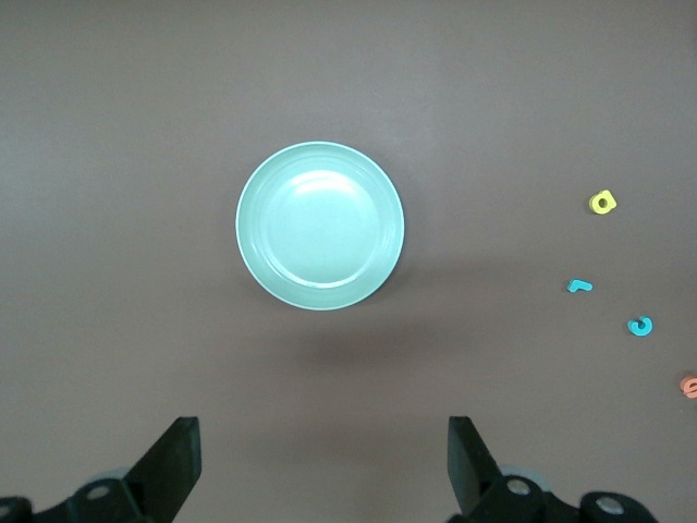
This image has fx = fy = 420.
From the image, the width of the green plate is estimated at 7.7 inches.
